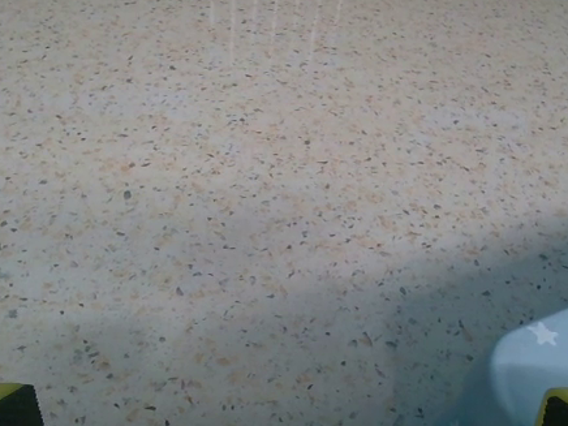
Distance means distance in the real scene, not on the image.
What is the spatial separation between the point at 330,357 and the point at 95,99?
0.185 m

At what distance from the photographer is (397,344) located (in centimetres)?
19.1

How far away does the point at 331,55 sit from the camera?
329 millimetres

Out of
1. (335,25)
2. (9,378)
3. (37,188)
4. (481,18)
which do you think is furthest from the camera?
(481,18)

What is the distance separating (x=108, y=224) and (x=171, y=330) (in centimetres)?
5.9

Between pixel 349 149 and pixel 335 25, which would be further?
pixel 335 25

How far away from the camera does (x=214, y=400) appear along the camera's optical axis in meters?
0.168

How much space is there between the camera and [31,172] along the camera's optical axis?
23.0 cm

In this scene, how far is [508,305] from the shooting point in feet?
0.685

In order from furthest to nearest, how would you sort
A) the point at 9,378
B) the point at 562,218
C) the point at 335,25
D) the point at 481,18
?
the point at 481,18, the point at 335,25, the point at 562,218, the point at 9,378

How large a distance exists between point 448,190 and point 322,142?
0.225 ft

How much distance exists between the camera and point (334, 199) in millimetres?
240

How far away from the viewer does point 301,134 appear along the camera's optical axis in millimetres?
270

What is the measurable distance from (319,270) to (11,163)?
0.492ft

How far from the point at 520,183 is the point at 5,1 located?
336 millimetres

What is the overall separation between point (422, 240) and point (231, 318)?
0.095 meters

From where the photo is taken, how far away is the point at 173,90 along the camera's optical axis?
28.4cm

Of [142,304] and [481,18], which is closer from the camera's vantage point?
[142,304]

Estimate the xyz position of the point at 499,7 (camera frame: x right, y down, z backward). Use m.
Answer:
(0.172, -0.165, -0.410)

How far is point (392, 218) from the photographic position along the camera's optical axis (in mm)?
235

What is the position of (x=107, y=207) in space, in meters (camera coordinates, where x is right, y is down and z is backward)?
(-0.077, -0.002, -0.220)

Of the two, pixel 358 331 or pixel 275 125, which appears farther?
pixel 275 125

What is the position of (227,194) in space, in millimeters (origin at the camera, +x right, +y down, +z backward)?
(-26, -8, -234)
